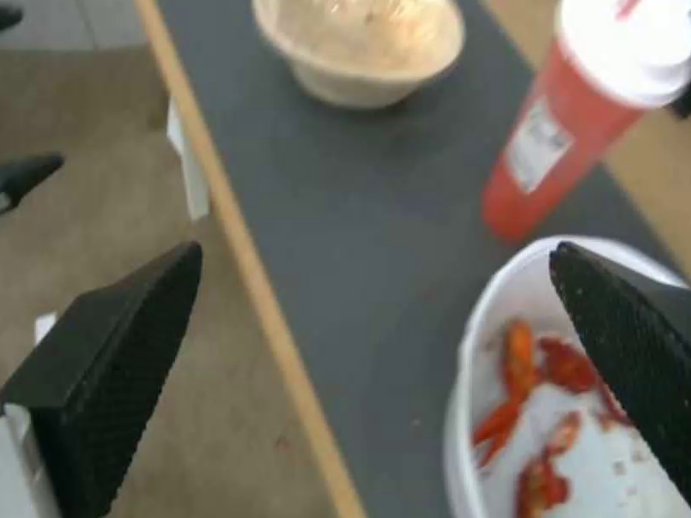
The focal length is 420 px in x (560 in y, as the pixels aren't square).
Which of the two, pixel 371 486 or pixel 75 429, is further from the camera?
pixel 371 486

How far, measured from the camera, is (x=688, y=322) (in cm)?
8.3

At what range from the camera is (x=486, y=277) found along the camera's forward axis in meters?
0.408

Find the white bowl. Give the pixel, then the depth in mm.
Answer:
(530, 425), 351 mm

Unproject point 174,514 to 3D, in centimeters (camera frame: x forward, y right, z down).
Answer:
(101.4, -41.7, 47.0)

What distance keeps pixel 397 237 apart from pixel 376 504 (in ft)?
0.599

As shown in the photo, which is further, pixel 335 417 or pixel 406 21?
pixel 406 21

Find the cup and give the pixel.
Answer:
(581, 117)

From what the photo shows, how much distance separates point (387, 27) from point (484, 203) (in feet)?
0.620

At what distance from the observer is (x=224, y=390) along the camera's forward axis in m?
1.132

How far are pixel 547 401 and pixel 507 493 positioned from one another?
71 mm

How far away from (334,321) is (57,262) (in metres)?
1.157

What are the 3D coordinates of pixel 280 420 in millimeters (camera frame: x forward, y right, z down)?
(1119, -174, 325)

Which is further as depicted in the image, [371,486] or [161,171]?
[161,171]

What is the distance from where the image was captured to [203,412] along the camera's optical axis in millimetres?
1105

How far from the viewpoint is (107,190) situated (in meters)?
1.295

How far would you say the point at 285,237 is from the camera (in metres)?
0.391

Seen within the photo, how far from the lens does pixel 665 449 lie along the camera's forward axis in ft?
0.273

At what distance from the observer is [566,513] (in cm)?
33.3
